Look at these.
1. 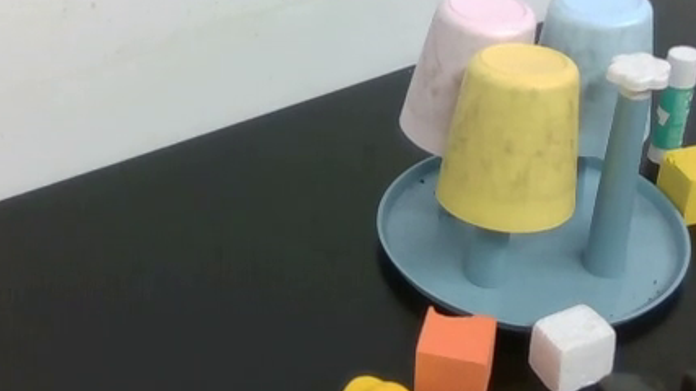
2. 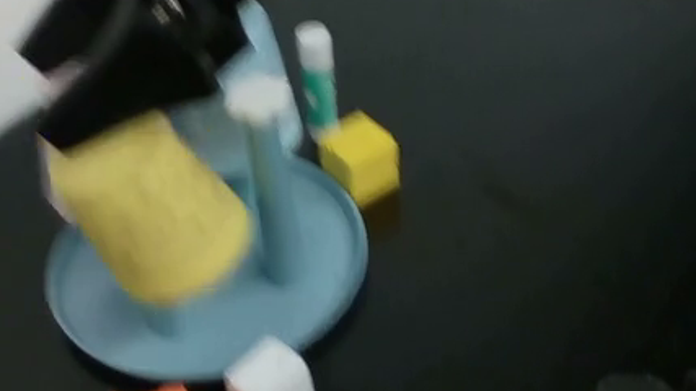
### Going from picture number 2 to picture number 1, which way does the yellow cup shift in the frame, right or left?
right

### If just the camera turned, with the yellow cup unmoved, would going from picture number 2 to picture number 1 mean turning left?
yes

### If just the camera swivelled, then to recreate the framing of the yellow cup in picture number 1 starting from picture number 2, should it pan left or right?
left

